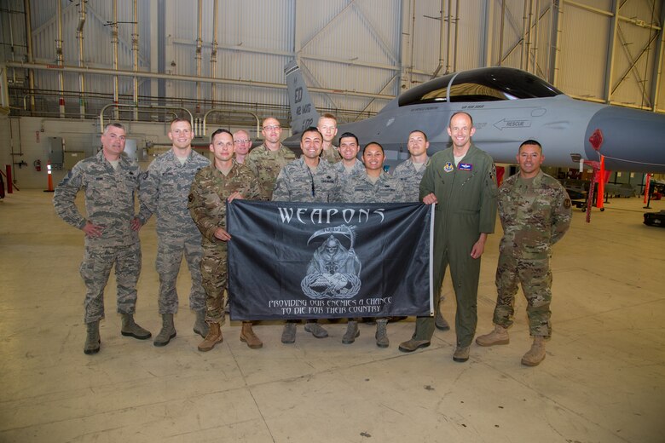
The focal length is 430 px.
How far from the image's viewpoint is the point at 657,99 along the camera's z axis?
93.4ft

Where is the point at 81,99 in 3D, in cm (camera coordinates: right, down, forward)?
(-1037, -505, 1783)

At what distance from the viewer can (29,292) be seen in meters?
5.22

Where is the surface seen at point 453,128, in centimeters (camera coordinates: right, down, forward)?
(101, -78, 363)

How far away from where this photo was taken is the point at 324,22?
67.5 feet

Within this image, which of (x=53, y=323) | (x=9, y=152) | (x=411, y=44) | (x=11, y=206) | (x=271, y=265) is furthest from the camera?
(x=411, y=44)

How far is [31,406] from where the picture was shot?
2.85m

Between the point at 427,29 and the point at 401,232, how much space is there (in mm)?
21141

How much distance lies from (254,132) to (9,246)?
13539mm

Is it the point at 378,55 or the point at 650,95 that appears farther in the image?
the point at 650,95

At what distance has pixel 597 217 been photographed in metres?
13.4

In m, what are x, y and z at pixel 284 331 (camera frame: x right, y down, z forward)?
(-0.46, 1.05, 4.12)

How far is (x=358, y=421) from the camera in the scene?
2775mm

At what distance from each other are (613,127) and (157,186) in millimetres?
6263

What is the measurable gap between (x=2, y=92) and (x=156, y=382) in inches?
533

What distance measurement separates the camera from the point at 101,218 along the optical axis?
12.4ft

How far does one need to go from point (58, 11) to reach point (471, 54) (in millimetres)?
19361

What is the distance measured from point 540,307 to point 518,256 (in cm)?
47

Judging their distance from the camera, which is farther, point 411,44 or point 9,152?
point 411,44

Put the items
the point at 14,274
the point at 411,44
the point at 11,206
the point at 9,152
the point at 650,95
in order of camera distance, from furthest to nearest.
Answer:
the point at 650,95
the point at 411,44
the point at 9,152
the point at 11,206
the point at 14,274

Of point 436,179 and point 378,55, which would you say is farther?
point 378,55

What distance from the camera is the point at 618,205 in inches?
683

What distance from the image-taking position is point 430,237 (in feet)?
12.5
